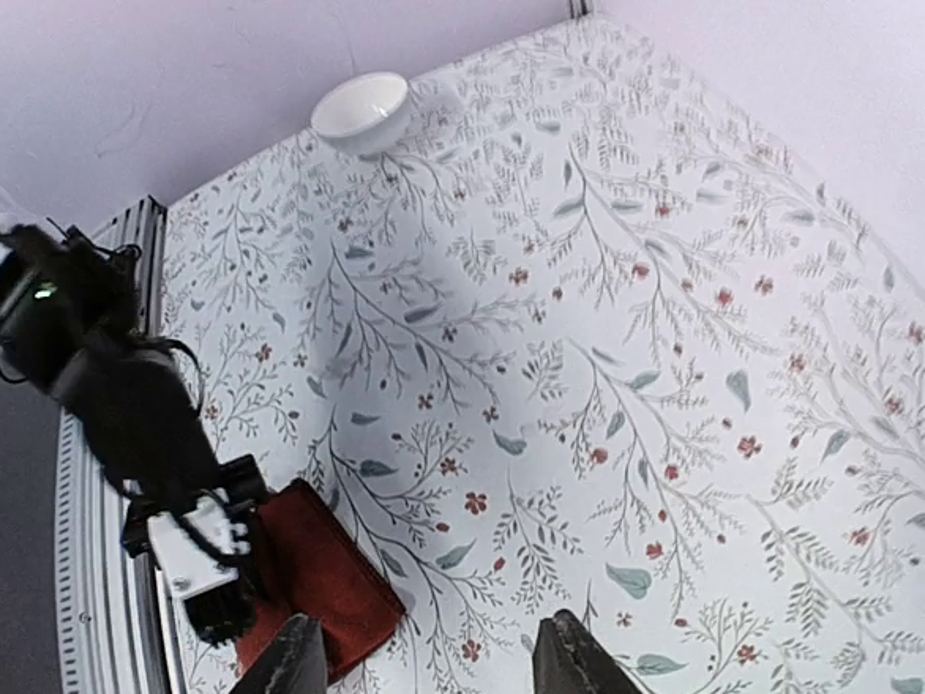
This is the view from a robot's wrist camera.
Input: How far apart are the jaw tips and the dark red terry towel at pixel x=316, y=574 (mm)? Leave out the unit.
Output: 306
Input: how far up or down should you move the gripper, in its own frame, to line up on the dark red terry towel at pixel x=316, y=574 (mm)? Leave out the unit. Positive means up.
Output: -212
